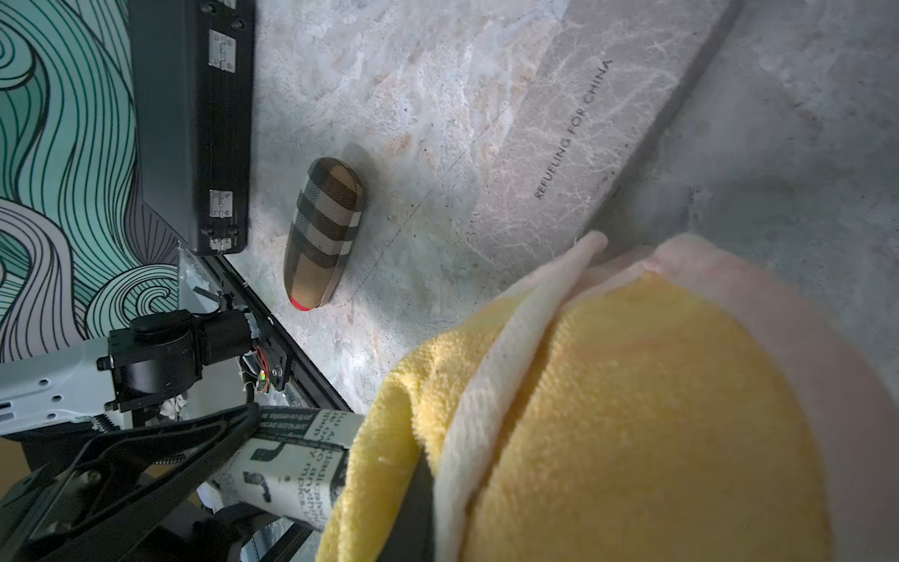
1. Depth-wise, the black hard box or the tan plaid oval case: which comes first? Tell me briefly.
the tan plaid oval case
2. how far the black hard box at pixel (195, 122) from the tan plaid oval case at pixel (323, 233)
Tell me briefly.
Somewhere around 9.2in.
3. To pick up the tan plaid oval case, how wide is it across? Tell me briefly.
2.5in, roughly.
4. Can you estimate how long the tan plaid oval case is? Tell me briefly.
That's around 6.2in.
